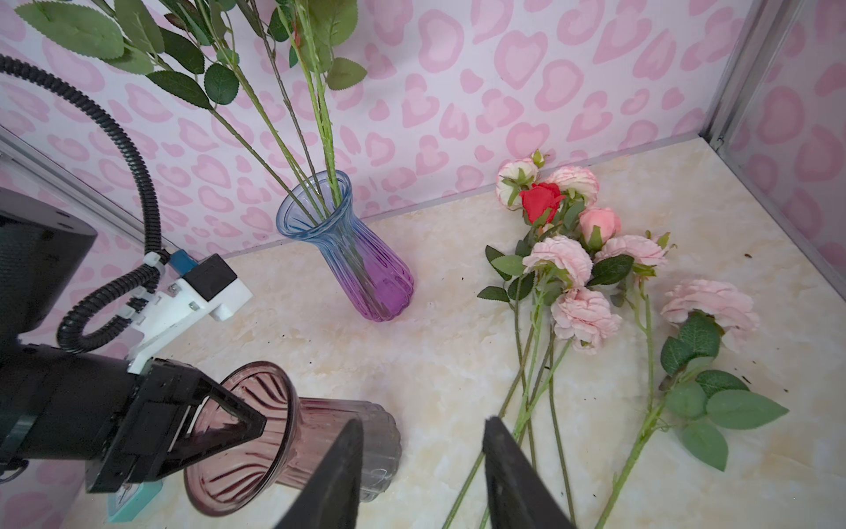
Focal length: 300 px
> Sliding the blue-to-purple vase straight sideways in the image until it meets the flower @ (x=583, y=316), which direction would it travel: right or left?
right
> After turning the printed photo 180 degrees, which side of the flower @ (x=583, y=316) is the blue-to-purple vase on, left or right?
right
